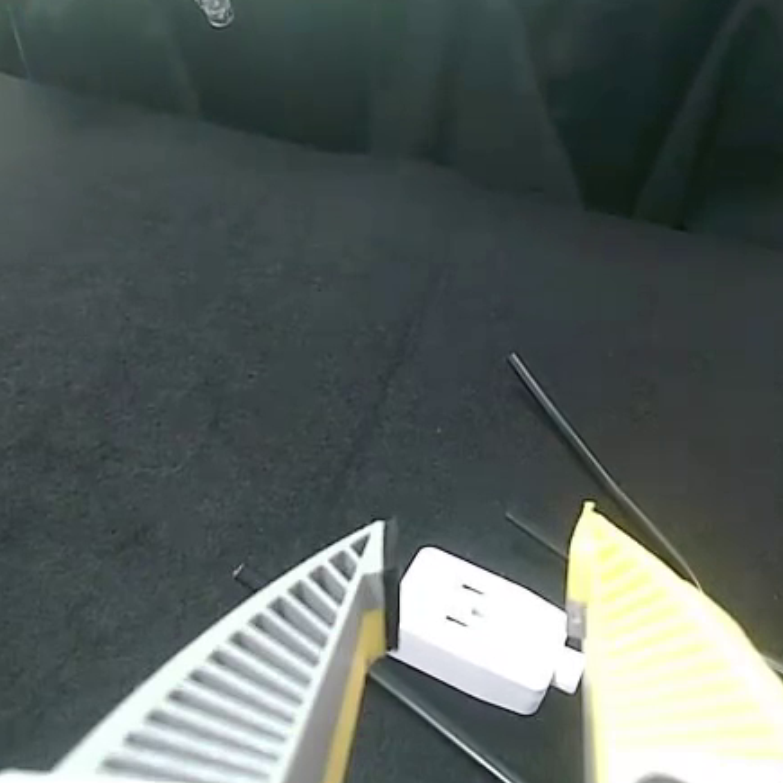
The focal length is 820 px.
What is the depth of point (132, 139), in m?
0.432
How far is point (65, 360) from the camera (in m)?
0.308
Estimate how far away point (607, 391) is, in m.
0.334
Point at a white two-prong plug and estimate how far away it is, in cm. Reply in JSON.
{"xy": [476, 630], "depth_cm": 22.7}
